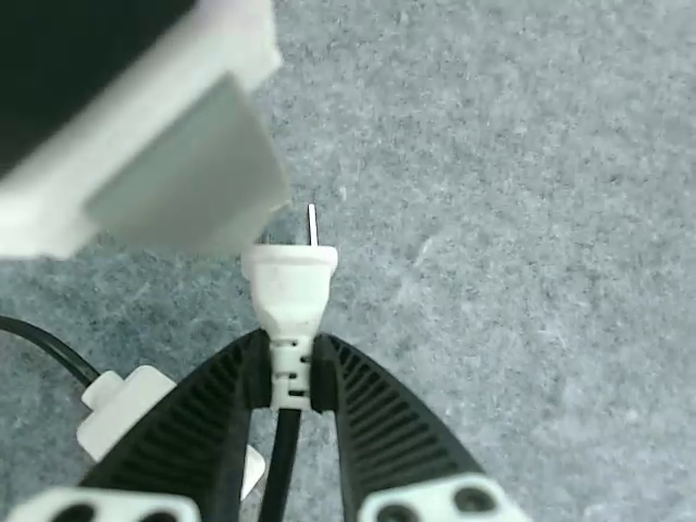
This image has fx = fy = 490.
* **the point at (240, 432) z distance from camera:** 3.9in
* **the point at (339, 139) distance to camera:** 8.7in
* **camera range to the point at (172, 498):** 3.0in
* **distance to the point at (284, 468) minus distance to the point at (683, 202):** -4.2in
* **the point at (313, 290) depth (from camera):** 5.0in
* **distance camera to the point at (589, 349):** 7.9in
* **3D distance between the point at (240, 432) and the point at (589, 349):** 6.2in
